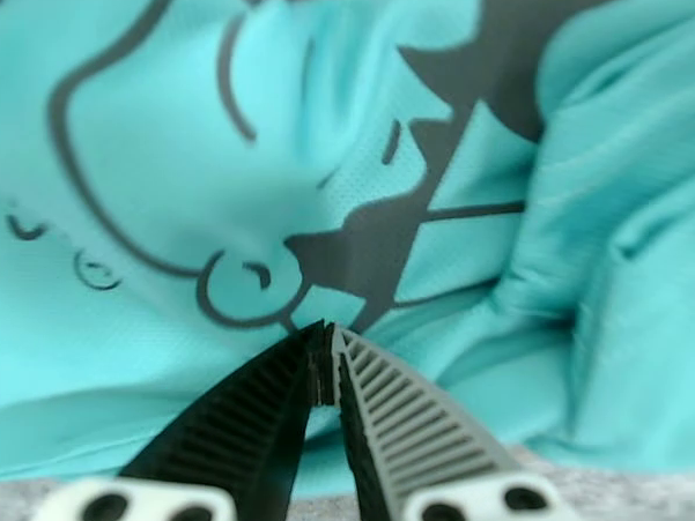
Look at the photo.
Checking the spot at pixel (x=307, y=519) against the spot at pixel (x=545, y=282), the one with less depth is the spot at pixel (x=545, y=282).
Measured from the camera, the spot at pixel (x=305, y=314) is 13.5 centimeters away.
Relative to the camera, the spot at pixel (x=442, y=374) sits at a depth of 13.8 centimeters.
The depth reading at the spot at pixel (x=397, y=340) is 13.6 centimeters.
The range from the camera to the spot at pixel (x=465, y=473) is 8.1 centimeters.
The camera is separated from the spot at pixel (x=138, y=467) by 8.3 centimeters.
